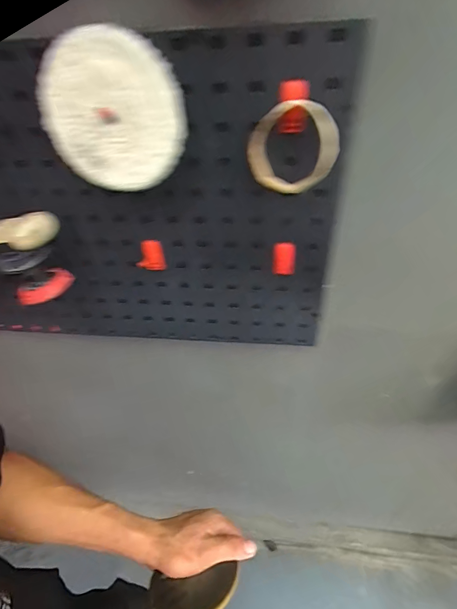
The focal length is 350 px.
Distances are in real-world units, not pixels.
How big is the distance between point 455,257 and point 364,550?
1.060m

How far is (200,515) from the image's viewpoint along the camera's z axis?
0.418 metres

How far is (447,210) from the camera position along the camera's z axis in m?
0.456

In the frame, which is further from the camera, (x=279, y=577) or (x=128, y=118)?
(x=279, y=577)

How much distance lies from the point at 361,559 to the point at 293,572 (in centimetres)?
22.3

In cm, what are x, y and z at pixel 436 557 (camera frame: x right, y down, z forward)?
(64.8, 78.7, 109.4)

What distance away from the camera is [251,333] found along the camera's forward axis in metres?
0.616

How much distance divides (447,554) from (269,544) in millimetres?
550

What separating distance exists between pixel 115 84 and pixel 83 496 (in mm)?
463

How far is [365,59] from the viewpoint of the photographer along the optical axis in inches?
13.68

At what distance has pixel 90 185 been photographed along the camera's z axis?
0.445 meters

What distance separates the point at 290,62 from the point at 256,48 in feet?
0.124

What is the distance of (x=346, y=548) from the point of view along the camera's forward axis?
3.718 feet

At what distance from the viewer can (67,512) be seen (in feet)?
1.259

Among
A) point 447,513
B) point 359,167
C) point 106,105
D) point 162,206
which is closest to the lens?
point 106,105

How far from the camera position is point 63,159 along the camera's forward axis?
426 millimetres

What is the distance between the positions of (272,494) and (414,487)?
1.344 feet

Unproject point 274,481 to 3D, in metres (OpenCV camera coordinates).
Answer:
(0.135, 0.520, 1.033)

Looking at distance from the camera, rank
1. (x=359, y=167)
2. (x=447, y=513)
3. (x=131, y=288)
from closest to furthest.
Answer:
(x=359, y=167)
(x=131, y=288)
(x=447, y=513)

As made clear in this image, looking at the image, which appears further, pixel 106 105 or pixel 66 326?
pixel 66 326

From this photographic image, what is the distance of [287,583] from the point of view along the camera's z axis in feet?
3.651

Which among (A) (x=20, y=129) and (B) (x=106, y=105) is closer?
(B) (x=106, y=105)

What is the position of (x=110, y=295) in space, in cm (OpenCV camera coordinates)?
(-19.8, -1.5, 59.0)
